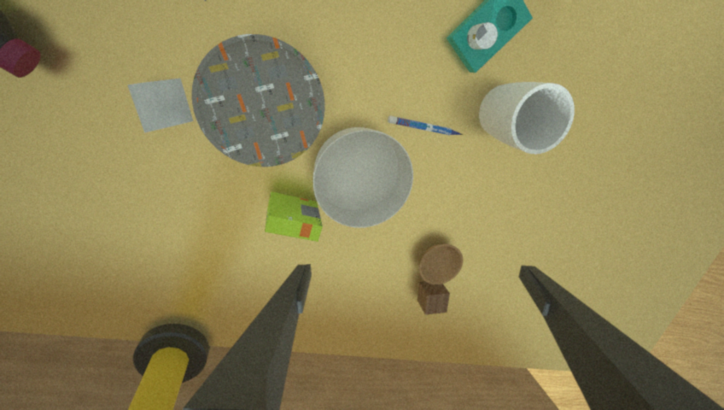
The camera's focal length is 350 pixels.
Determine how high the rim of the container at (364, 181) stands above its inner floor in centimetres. approximately 4 centimeters
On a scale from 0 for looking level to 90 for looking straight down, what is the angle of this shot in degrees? approximately 65°
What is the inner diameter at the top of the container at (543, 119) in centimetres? approximately 7 centimeters
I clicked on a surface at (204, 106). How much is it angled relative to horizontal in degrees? approximately 25°
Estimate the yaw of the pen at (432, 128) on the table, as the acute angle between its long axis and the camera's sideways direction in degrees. approximately 13°
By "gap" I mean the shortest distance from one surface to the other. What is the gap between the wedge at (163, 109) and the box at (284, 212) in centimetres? approximately 11 centimeters
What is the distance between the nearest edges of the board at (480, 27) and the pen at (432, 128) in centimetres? approximately 7 centimeters
